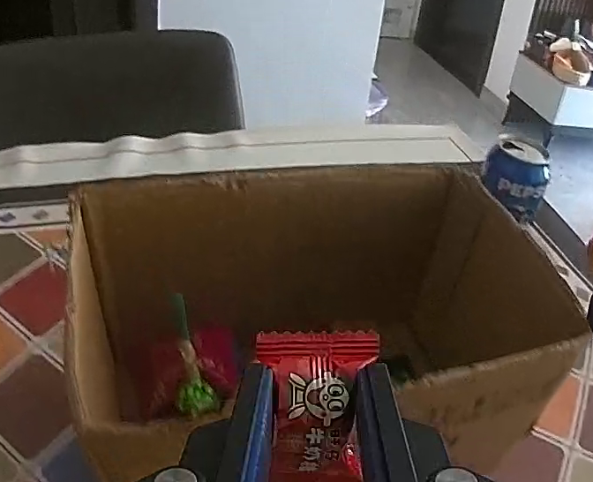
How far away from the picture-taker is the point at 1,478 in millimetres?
285

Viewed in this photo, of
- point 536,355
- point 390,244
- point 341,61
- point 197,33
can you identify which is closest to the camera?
point 536,355

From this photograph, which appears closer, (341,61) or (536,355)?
(536,355)

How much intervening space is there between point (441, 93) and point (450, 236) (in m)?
2.69

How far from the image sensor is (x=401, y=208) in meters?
0.33

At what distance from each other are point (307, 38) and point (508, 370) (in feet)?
4.31

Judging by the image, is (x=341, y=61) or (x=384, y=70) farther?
(x=384, y=70)

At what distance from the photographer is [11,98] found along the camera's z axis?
0.59 metres

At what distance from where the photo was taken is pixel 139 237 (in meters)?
0.29

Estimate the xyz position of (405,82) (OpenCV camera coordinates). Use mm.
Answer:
(603, -883, 2894)

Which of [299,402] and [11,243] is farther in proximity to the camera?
[11,243]

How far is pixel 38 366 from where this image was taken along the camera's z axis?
0.36m

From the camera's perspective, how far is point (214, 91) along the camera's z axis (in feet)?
2.19

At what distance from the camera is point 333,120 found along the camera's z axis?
1.56m

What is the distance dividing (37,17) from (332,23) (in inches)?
88.15

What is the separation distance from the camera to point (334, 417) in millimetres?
123

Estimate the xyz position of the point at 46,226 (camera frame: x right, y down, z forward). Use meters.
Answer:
(-0.242, -0.014, 0.487)

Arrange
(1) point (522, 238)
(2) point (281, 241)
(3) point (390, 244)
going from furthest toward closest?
(3) point (390, 244), (2) point (281, 241), (1) point (522, 238)

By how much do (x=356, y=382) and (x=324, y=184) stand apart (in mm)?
197

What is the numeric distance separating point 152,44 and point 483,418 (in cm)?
58.4

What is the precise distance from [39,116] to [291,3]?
885mm

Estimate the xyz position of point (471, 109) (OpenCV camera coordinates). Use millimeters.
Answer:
(913, -687, 2681)

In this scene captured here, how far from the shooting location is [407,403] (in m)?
0.20
